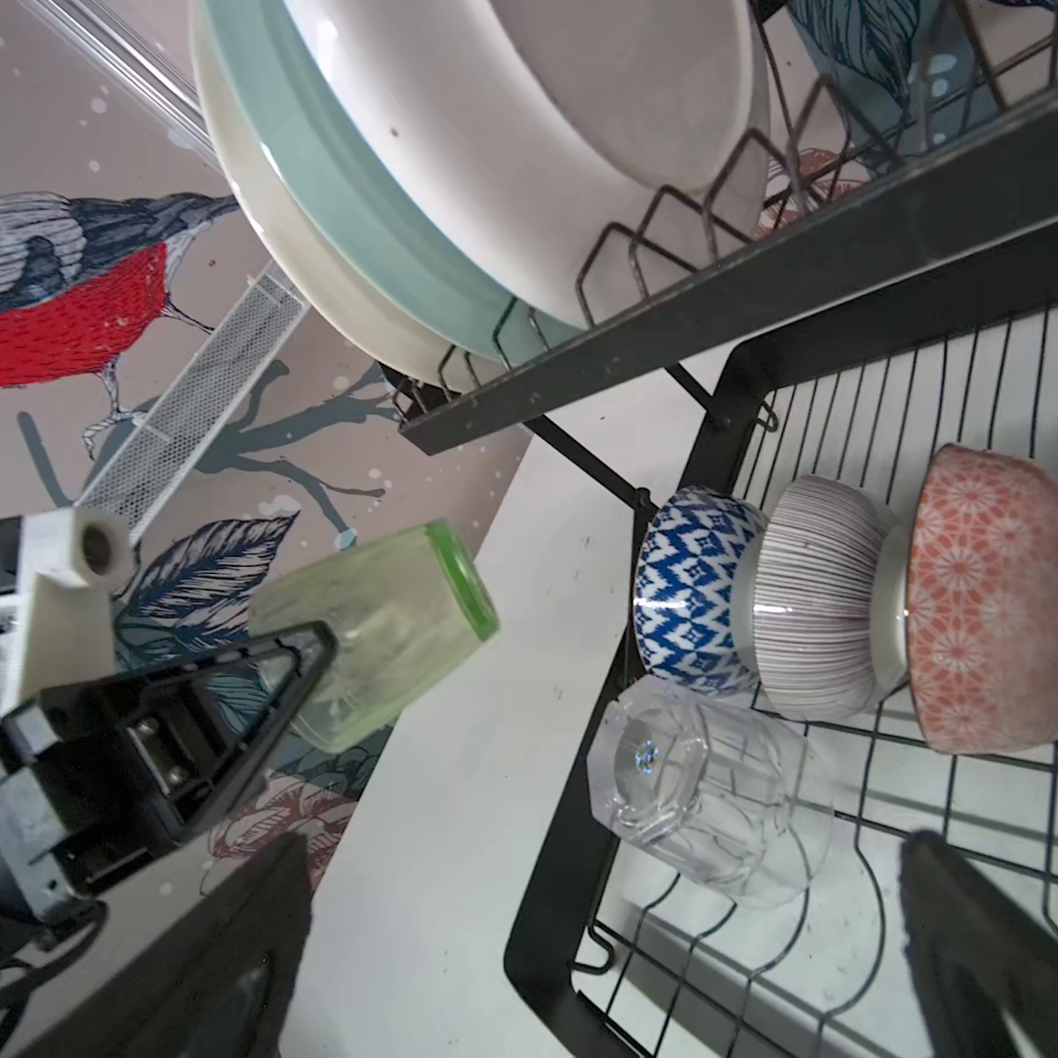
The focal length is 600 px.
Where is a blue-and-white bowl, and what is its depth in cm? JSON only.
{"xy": [705, 526], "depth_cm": 30.6}
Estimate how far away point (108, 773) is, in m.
0.218
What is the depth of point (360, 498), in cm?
75.9
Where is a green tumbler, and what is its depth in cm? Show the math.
Pixel: (399, 597)
Opposite edges: (342, 552), (410, 703)
Size in pixels = √((410 - 342)² + (703 - 552)²) = 166 px
Physical size ≈ 7.2 cm
Distance from the camera = focal length × physical size / size in pixels = 600 × 7.2 / 166 = 26.0 cm
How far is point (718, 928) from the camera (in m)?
0.303
